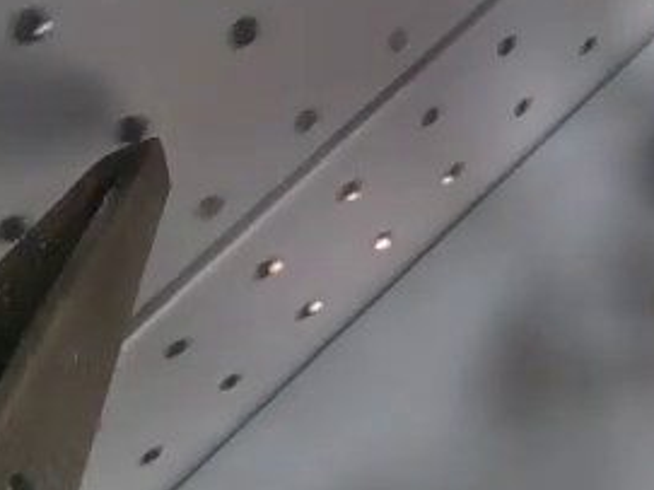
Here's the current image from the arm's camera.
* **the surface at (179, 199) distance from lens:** 15.2 cm
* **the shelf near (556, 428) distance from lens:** 17.4 cm
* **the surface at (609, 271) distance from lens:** 18.7 cm
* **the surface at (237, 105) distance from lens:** 14.6 cm
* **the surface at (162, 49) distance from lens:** 13.0 cm
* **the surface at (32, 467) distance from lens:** 8.9 cm
